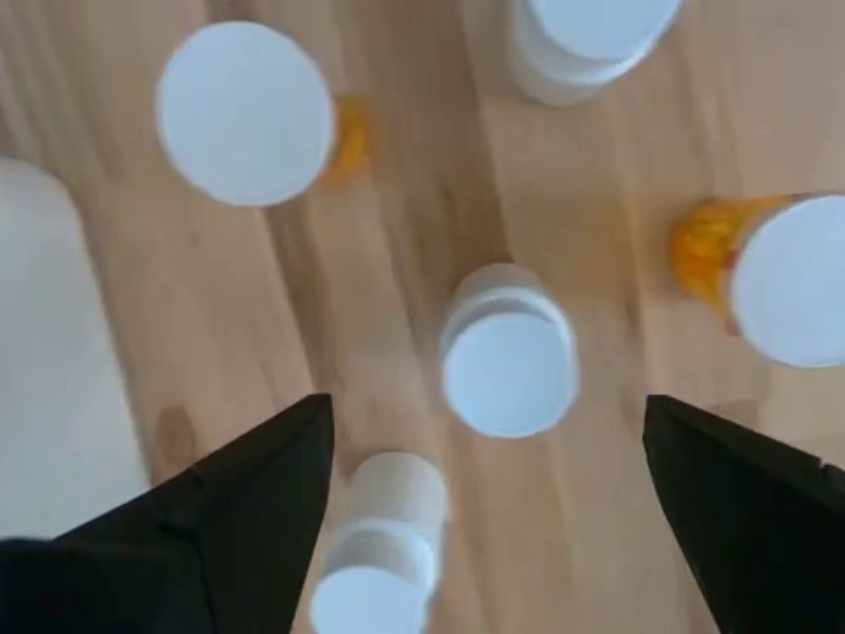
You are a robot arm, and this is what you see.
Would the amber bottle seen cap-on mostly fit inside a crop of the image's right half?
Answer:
no
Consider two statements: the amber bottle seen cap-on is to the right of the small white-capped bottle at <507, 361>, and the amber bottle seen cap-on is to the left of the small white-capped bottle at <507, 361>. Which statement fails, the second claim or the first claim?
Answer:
the first claim
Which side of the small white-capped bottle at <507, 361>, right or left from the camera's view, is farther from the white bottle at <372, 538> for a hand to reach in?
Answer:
right
